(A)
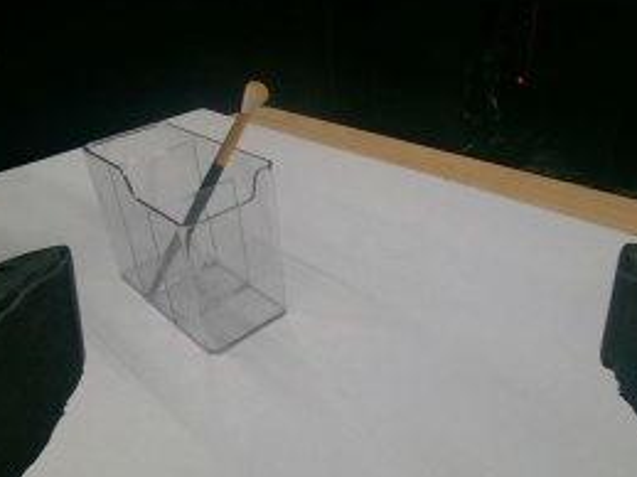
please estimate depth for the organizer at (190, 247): 10.7 inches
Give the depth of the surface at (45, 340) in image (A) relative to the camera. 2.7 inches
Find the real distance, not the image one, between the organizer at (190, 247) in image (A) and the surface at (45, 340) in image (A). 8.1 inches
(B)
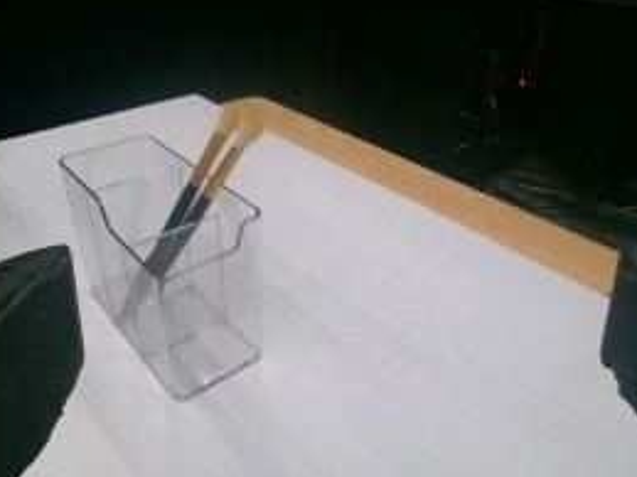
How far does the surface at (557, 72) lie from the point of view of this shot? 72.9 inches
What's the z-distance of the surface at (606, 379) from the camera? 13.0 inches
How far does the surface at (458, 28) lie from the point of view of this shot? 61.7 inches
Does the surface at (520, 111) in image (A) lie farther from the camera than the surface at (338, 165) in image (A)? Yep
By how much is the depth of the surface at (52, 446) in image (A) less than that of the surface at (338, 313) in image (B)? 4.2 inches
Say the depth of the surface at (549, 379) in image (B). 12.9 inches
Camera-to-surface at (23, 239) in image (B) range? 16.3 inches
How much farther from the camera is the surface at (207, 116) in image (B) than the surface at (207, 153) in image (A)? 12.3 inches
